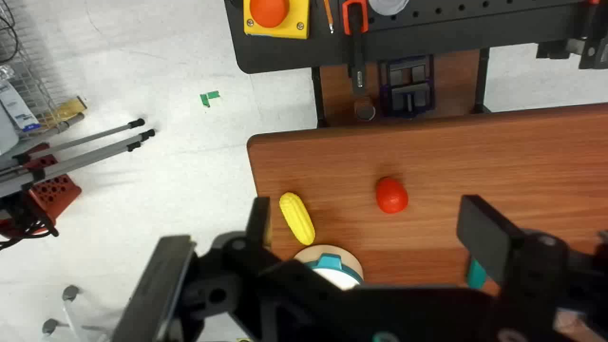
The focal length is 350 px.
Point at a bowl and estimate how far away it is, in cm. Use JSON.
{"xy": [349, 261], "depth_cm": 52.3}
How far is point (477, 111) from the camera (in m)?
1.081
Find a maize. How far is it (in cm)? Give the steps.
Position in the image: (298, 219)
Edge pixels: (286, 224), (308, 213)
Size in pixels = √((308 - 286)² + (224 - 213)²) = 25 px
Physical size ≈ 3.4 cm
Depth = focal length · physical size / size in pixels = 350 · 3.4 / 25 = 47.6 cm
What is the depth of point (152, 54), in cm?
116.0
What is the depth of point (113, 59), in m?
1.176
